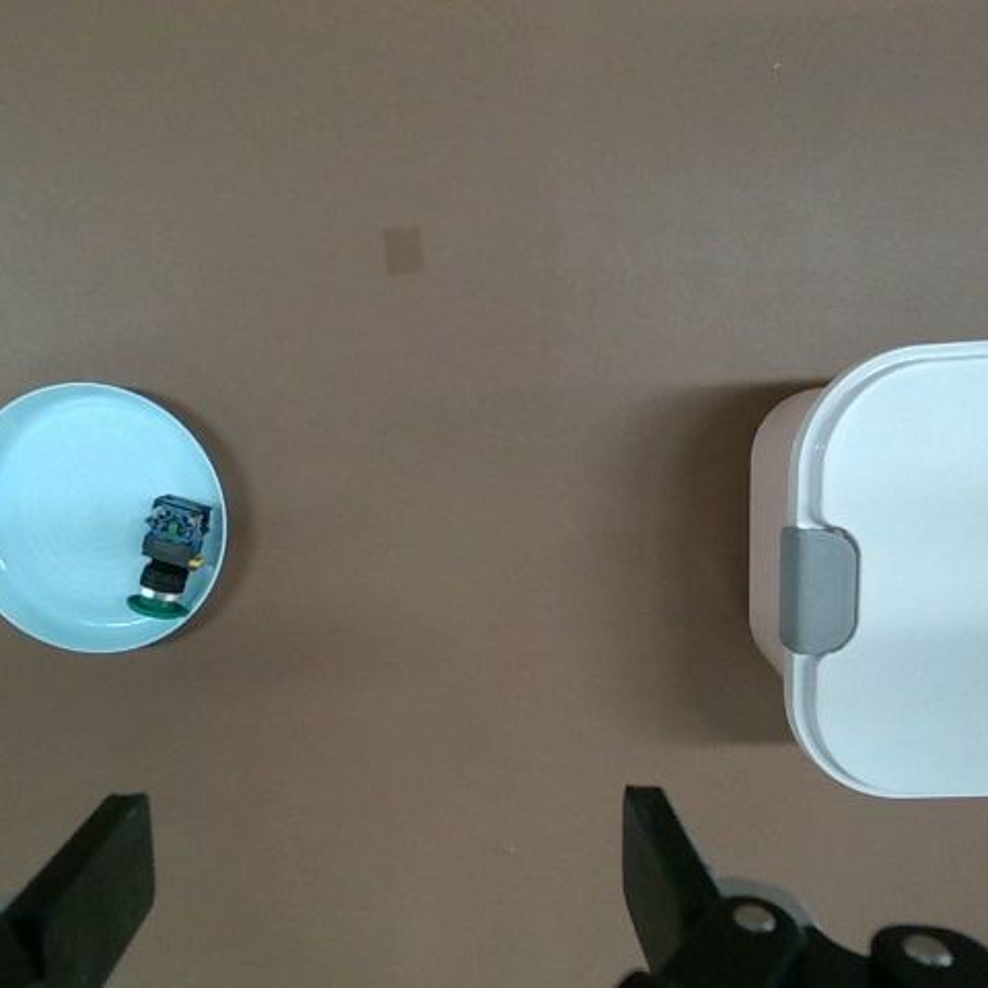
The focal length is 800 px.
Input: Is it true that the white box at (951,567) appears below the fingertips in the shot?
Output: No.
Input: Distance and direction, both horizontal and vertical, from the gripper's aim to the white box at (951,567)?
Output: Right 26.4cm; up 1.0cm.
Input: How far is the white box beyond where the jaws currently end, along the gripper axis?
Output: 23.3cm.
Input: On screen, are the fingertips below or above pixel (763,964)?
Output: Above.
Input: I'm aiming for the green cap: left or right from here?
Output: Left.
